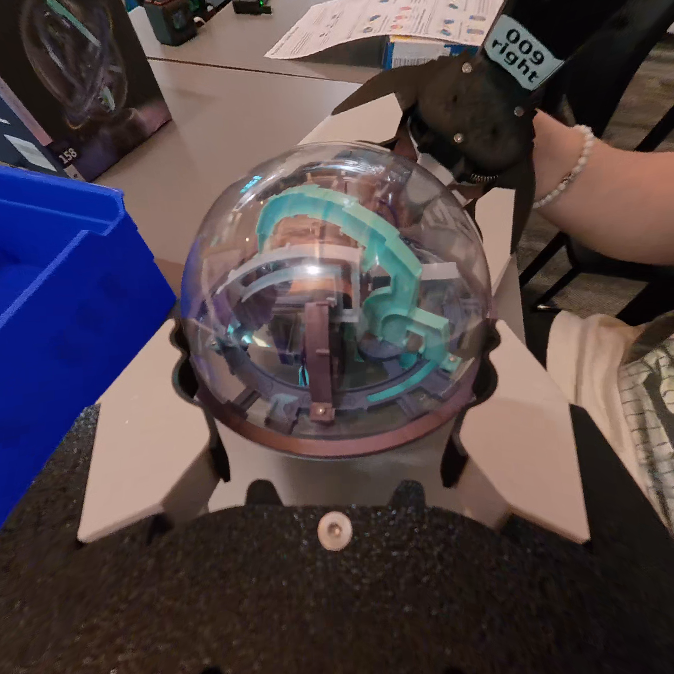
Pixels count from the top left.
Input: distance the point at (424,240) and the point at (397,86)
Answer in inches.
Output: approximately 5.0 in
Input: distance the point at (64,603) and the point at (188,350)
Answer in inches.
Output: approximately 3.1 in
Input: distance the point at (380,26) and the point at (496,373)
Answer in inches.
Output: approximately 25.4 in
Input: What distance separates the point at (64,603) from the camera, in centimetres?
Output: approximately 4.5 cm
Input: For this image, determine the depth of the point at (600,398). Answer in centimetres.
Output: approximately 27.5 cm
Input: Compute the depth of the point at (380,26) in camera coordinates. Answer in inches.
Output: approximately 18.4 in
